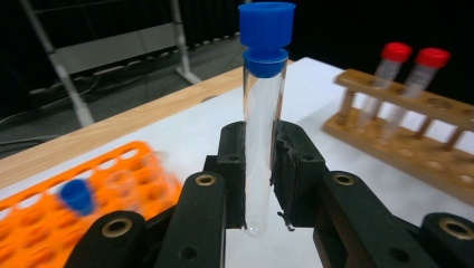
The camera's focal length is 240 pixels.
<question>What distance is there between the wooden rack at pixel (439,164) and the blue cap at pixel (76,198)? (Unit: cm)</question>
<answer>About 35.0 cm.</answer>
<question>I need the length of the blue cap at pixel (76,198). (Unit: cm)</question>
<answer>About 2.2 cm.</answer>
<question>Out of the blue cap at pixel (76,198) and the wooden rack at pixel (439,164), which one is the farther away?</question>
<answer>The wooden rack.</answer>
<question>Estimate the camera's range to the blue-capped tube at pixel (265,17). (Unit: cm)</question>
<answer>About 5.7 cm.</answer>
